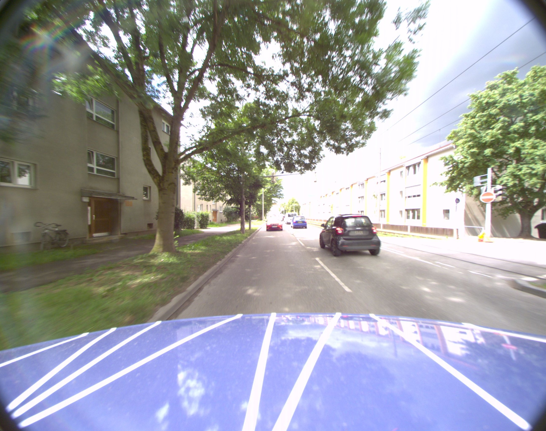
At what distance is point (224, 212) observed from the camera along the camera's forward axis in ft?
116

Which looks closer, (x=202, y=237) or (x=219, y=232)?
(x=202, y=237)

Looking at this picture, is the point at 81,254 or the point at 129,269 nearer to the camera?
the point at 129,269

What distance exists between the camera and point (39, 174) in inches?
301

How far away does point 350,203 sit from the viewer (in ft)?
134

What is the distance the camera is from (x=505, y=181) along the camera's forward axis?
40.3ft

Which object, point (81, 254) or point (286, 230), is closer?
point (81, 254)

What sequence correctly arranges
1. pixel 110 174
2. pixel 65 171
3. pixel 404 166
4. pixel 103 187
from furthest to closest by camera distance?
1. pixel 404 166
2. pixel 110 174
3. pixel 103 187
4. pixel 65 171

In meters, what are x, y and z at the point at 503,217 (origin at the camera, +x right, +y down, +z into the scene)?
(20.12, 0.03, 16.81)

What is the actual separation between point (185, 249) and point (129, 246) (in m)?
3.45

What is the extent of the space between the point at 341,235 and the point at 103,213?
12648 millimetres

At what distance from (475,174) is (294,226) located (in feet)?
50.7

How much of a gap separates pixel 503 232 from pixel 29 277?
29.1 metres

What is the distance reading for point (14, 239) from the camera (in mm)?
7300

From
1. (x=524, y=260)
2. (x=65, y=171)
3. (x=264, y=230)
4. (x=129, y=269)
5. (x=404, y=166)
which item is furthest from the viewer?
(x=404, y=166)

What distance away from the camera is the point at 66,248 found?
28.3 ft

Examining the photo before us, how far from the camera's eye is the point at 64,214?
336 inches

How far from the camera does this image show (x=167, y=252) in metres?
6.04

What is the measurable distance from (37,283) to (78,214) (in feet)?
19.3

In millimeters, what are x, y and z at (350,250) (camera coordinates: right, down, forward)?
(2495, 1071, 6230)

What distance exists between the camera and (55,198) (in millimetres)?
8190

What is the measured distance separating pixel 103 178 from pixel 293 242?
36.5 ft

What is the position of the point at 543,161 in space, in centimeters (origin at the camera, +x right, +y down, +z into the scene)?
(1537, -323, 1095)
